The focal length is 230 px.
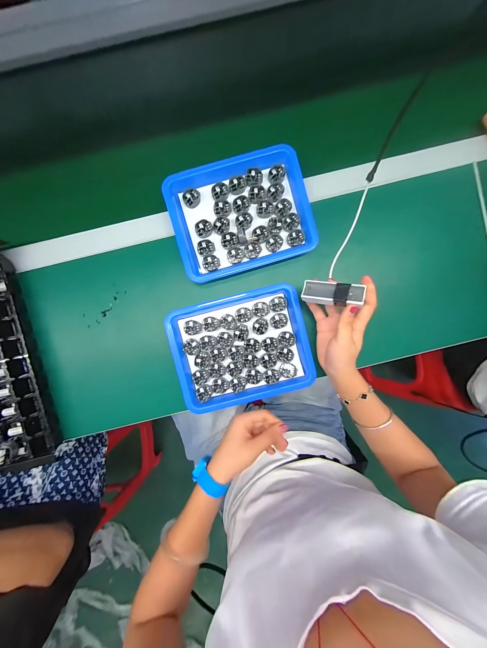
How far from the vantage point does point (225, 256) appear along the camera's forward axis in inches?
14.67

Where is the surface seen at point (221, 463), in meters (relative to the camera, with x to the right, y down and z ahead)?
(-0.031, 0.194, 0.312)

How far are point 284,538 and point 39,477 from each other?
2.055ft

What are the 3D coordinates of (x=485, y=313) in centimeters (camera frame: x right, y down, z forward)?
(44.5, -2.0, 41.6)

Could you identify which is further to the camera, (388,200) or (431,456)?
(388,200)

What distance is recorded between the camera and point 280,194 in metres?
0.37

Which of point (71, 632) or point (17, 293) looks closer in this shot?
point (17, 293)

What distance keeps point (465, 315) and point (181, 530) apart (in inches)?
24.26

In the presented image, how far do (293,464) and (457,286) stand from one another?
46.0cm

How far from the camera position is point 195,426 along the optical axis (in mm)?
469

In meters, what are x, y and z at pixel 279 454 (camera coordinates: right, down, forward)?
(0.062, 0.228, 0.395)

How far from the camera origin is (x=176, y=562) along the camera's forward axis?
0.938 ft

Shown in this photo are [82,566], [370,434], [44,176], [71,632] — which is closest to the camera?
[370,434]

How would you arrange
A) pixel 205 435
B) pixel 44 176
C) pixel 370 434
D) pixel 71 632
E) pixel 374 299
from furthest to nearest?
1. pixel 71 632
2. pixel 44 176
3. pixel 205 435
4. pixel 370 434
5. pixel 374 299

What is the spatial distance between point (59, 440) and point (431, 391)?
923 mm

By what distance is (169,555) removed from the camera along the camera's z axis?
28.7 centimetres

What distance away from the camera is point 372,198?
506mm

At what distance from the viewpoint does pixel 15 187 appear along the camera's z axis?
932 millimetres

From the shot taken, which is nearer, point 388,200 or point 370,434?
point 370,434

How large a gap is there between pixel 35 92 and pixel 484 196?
1300 millimetres

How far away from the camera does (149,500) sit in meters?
1.09

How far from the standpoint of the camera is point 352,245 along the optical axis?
1.875ft

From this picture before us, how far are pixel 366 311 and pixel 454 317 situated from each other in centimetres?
31.7
